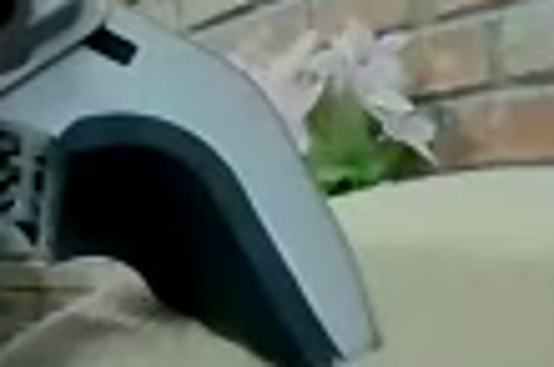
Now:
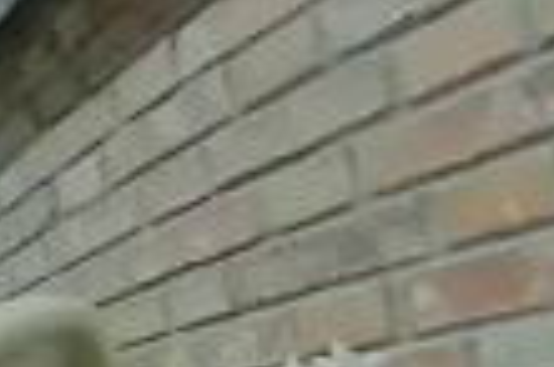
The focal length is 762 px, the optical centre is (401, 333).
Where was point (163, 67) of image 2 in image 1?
out of view
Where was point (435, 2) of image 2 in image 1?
out of view
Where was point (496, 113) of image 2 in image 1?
out of view
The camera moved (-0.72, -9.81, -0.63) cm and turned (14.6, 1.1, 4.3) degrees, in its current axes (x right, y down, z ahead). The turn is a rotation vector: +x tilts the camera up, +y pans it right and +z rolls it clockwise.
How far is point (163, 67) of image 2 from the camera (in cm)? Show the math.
In image 1: out of view, so can't triangulate
Depth ≈ 74.6 cm
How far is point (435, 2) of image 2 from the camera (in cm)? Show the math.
In image 1: out of view, so can't triangulate
Depth ≈ 54.6 cm
